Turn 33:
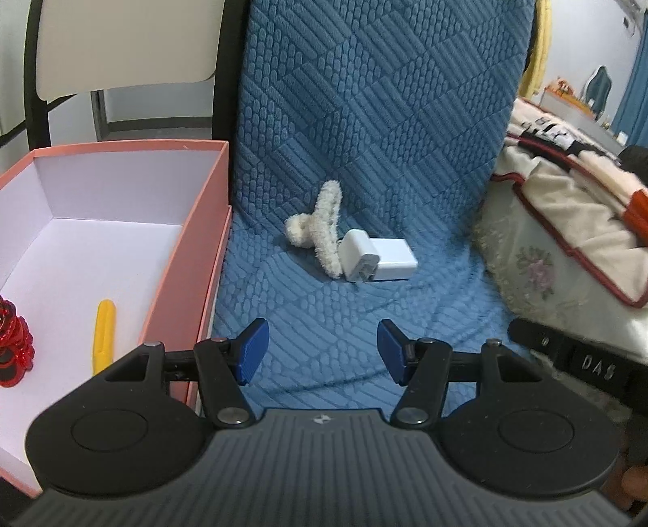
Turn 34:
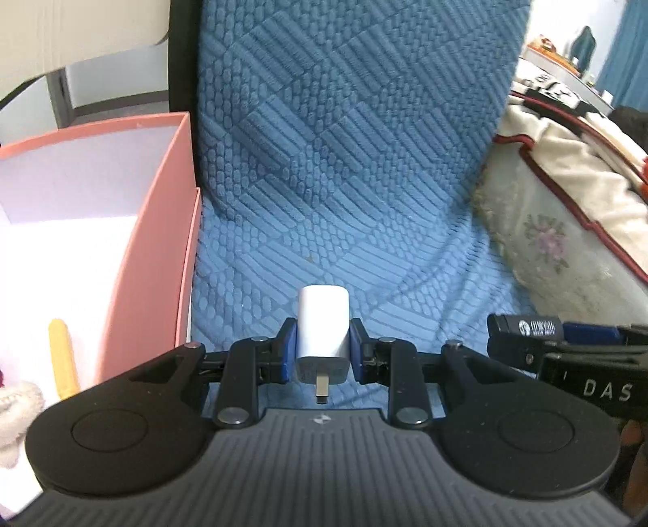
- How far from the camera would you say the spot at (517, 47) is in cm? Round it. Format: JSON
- {"answer_cm": 25}
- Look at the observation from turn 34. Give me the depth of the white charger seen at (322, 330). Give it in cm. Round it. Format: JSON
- {"answer_cm": 13}
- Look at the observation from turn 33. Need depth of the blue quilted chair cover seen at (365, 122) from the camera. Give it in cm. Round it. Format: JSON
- {"answer_cm": 33}
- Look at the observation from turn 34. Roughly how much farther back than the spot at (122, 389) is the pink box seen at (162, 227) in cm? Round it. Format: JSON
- {"answer_cm": 12}
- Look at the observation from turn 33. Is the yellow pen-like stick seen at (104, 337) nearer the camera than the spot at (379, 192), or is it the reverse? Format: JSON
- {"answer": "yellow pen-like stick seen at (104, 337)"}
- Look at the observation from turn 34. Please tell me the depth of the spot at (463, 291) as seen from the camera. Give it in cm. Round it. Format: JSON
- {"answer_cm": 29}
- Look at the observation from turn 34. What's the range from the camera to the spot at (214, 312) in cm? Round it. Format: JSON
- {"answer_cm": 24}
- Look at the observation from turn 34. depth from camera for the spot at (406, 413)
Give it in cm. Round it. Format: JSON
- {"answer_cm": 6}
